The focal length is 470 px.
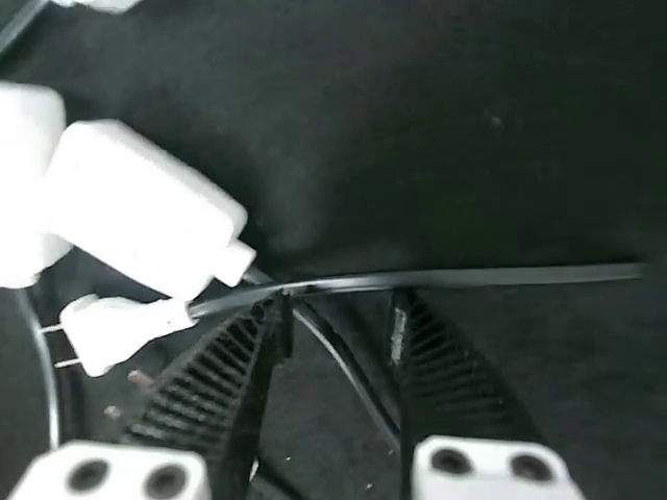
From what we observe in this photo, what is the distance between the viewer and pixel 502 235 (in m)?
0.126

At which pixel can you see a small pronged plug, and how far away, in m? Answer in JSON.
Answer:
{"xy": [105, 329], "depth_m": 0.139}

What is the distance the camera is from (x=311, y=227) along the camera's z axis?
13.4 centimetres

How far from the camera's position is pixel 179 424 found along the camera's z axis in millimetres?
86

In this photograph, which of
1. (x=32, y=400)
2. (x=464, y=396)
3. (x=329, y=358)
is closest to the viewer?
(x=464, y=396)

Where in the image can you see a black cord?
(438, 277)

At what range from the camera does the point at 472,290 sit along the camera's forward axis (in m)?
0.132

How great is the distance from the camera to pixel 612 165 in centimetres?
11.6

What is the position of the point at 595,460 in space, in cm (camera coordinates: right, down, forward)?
(8.0, 6.5, 14.2)

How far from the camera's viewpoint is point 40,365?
167mm

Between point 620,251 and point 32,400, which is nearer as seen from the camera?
point 620,251

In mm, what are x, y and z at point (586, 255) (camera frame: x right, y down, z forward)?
(67, 3, 124)

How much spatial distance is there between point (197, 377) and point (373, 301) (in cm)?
5.8

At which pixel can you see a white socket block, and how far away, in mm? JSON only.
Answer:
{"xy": [146, 224], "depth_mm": 122}

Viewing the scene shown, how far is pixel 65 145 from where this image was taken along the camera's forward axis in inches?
4.68

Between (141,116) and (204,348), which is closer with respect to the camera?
(204,348)

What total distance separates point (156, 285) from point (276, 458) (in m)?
0.076

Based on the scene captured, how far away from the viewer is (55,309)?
159 mm

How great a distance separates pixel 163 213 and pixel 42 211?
3.6 cm

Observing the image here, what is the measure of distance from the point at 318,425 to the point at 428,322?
65 mm
